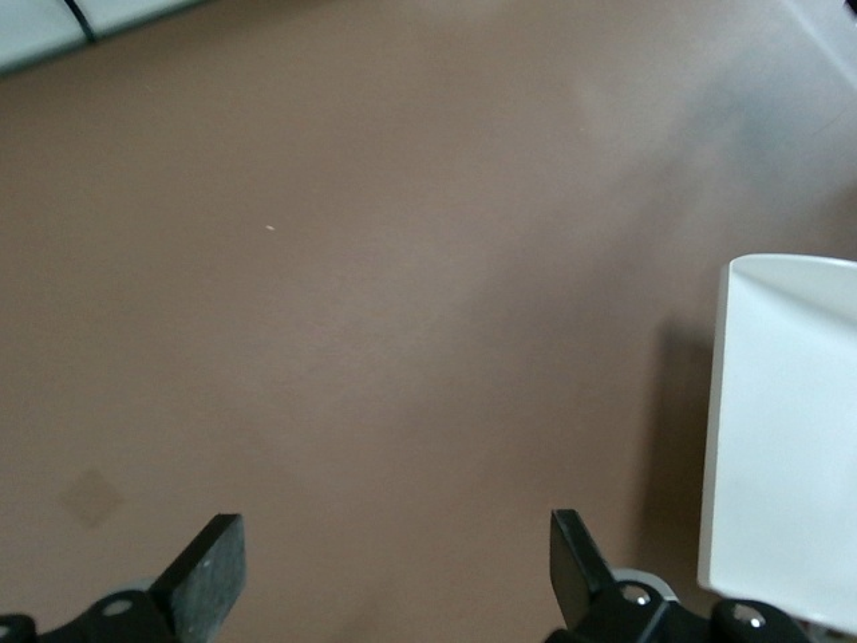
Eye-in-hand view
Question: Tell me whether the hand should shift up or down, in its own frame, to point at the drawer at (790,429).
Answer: Down

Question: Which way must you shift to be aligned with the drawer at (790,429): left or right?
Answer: Right

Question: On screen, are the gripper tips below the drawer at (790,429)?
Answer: Yes

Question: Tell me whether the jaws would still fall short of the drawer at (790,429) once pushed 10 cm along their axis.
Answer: Yes

